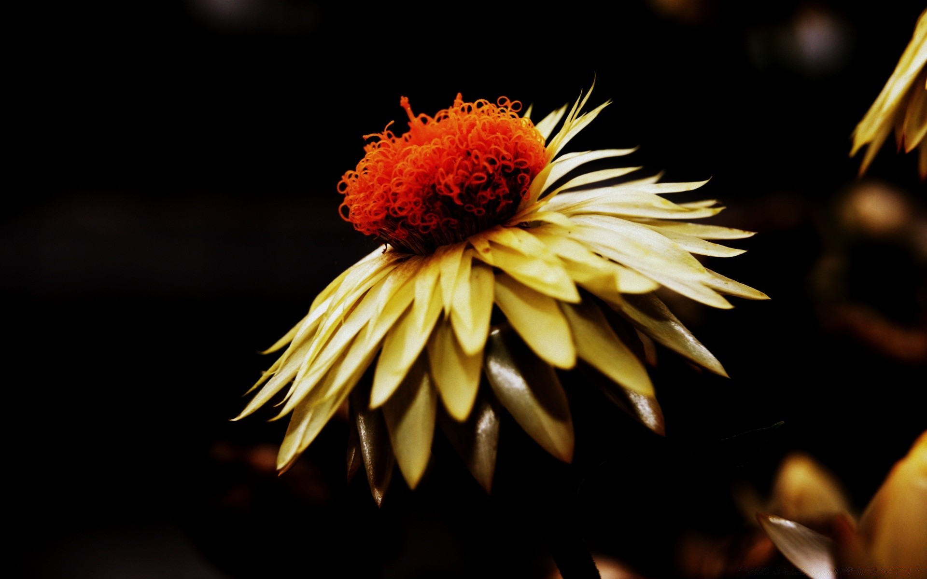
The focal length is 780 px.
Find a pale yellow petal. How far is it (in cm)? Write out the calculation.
Pixel: (412, 421)
Edges: (409, 486), (420, 357)
Apparent size = √((420 - 409)² + (486 - 357)²) = 129 px
Actual size ≈ 1.1 cm
Distance from the camera = focal length · actual size / apparent size = 780 · 1.1 / 129 = 6.7 cm
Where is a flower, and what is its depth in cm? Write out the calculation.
Pixel: (477, 261)
Edges: (240, 417), (704, 184)
Apparent size = √((704 - 240)² + (417 - 184)²) = 519 px
Actual size ≈ 4.6 cm
Distance from the camera = focal length · actual size / apparent size = 780 · 4.6 / 519 = 6.9 cm
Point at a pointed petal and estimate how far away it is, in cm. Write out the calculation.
Pixel: (529, 393)
Edges: (491, 332), (572, 459)
Apparent size = √((572 - 491)² + (459 - 332)²) = 151 px
Actual size ≈ 1.2 cm
Distance from the camera = focal length · actual size / apparent size = 780 · 1.2 / 151 = 6.2 cm
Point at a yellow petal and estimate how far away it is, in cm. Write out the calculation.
Pixel: (648, 255)
Edges: (576, 217), (731, 306)
Apparent size = √((731 - 576)² + (306 - 217)²) = 179 px
Actual size ≈ 1.5 cm
Distance from the camera = focal length · actual size / apparent size = 780 · 1.5 / 179 = 6.5 cm
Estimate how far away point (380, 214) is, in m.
0.078
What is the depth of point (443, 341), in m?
0.065
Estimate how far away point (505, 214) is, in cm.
7.8
